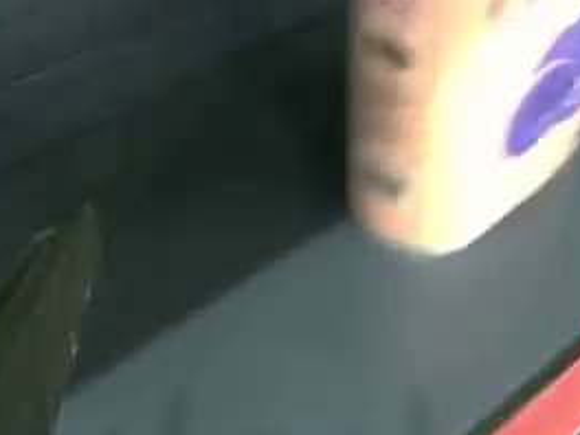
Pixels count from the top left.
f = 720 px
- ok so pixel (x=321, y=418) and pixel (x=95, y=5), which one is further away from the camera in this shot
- Pixel (x=95, y=5) is further.
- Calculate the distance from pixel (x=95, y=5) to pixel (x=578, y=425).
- Close to 33.0 centimeters.
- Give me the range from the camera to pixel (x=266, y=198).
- Depth: 40.4 centimeters.
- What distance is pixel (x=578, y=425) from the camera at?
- Pixel (x=578, y=425) sits about 30.9 centimeters away.
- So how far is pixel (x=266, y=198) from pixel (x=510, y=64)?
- Roughly 16.0 centimeters in a straight line.
